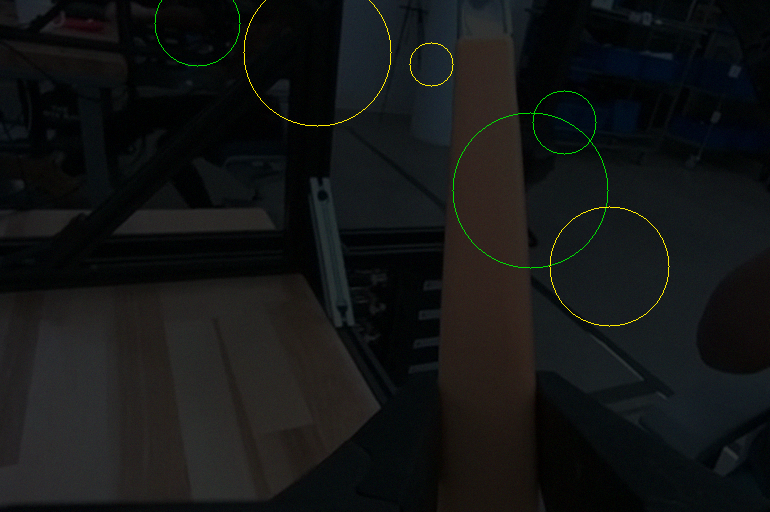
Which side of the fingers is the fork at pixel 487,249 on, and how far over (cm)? left by 0.1cm
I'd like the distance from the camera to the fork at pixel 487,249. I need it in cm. 10.7cm
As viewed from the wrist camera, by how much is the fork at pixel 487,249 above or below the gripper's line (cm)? up by 2.9cm
